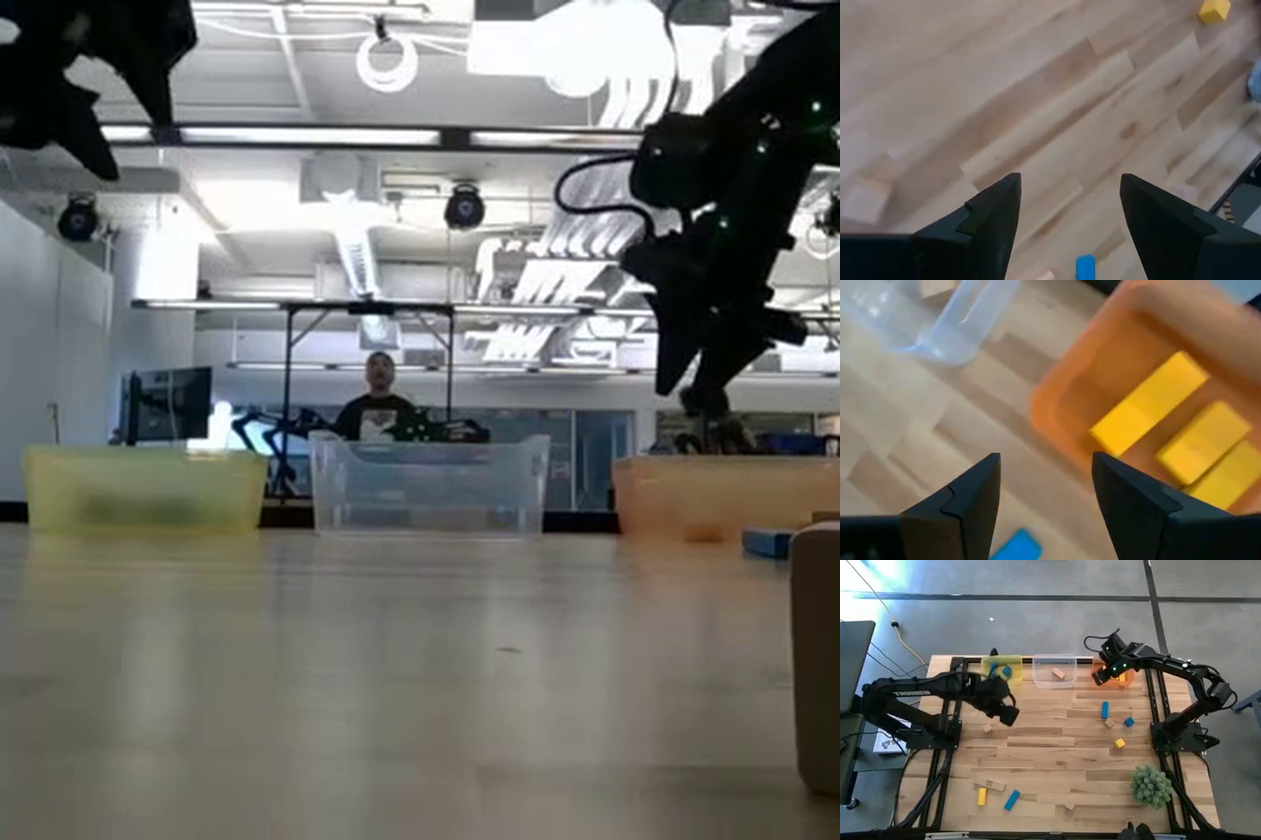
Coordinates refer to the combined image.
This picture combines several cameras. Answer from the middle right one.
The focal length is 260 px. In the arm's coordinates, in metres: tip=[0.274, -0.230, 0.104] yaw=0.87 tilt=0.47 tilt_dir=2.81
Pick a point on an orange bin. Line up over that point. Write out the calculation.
Orange bin: at (1089, 390)
Going straight down, the gripper lands at: (1060, 450)
Gap right in the picture ~ 0.025 m
Gap up in the picture ~ 0.051 m
Picture right, in the arm's axes = (cos(yaw), sin(yaw)) = (cos(0.87), sin(0.87)) = (0.645, 0.764)
Picture up, in the arm's axes = (-sin(yaw), cos(yaw)) = (-0.764, 0.645)
Move = gap right * picture right + gap up * picture up = 0.025 * (0.645, 0.764) + 0.051 * (-0.764, 0.645) = (-0.023, 0.052) m
Target = tip + move = (0.274, -0.230) + (-0.023, 0.052) = (0.251, -0.178) m
Distance to move = sqrt((-0.023)**2 + 0.052**2) = 0.057 m
Lined up before moving (within 0.02 m)? 0.057 >= 0.02, so no
